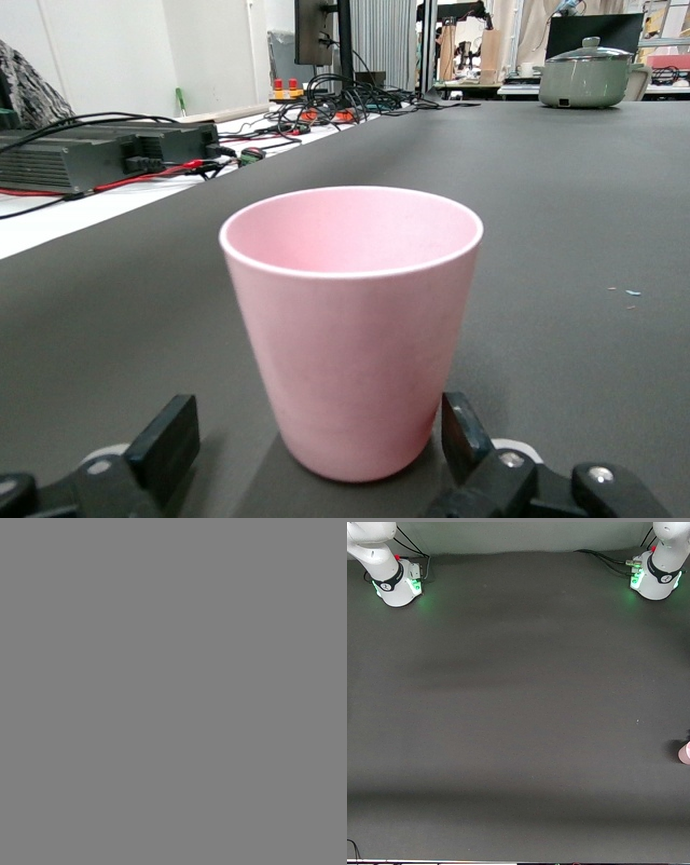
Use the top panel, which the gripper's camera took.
the cup at (351, 324) breadth	2.5 in.
the cup at (351, 324) long side	3.9 in.
